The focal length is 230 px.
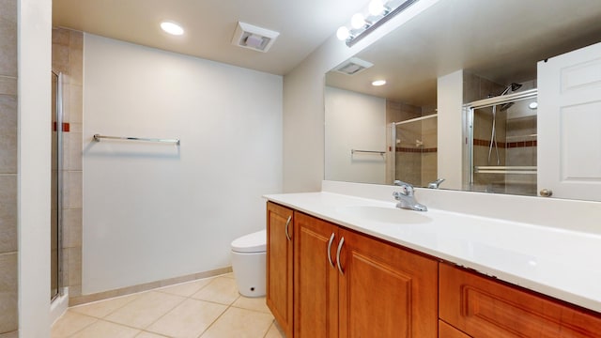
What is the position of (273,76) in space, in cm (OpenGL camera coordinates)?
(-29, 99, -248)

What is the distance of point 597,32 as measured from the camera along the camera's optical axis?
0.70m

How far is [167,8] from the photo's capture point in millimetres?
1479

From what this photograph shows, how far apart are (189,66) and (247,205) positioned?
1.40m

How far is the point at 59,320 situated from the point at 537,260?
2.52m

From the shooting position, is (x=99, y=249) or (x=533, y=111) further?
(x=99, y=249)

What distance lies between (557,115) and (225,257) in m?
2.40

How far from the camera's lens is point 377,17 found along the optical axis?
1351mm

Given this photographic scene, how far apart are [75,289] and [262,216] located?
1.51 metres

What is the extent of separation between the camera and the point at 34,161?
814 mm

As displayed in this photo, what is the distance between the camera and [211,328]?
1.49 meters

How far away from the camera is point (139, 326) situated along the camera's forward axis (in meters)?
1.50

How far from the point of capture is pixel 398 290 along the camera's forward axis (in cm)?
64

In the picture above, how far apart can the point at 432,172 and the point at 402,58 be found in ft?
2.24

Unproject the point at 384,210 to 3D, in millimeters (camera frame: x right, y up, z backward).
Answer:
(432, -215, -1188)

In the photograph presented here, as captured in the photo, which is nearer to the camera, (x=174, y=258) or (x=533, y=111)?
(x=533, y=111)

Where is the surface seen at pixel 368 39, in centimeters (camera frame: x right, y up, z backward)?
(44, 83, -148)

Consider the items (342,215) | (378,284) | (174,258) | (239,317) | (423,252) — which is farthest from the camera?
(174,258)

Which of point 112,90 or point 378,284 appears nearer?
point 378,284

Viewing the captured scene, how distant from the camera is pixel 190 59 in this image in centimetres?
208

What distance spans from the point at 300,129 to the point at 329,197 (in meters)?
0.85

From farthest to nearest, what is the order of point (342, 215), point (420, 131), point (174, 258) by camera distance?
1. point (174, 258)
2. point (420, 131)
3. point (342, 215)

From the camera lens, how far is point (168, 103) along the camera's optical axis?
2.01m
